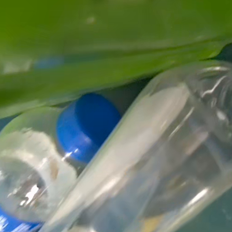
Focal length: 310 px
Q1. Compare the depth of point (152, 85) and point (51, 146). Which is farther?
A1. My answer is point (51, 146).

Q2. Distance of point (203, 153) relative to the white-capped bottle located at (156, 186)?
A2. It's about 21 mm.

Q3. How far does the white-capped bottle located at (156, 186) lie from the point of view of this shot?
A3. The depth is 113 mm.

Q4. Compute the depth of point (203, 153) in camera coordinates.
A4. Roughly 105 mm from the viewpoint.

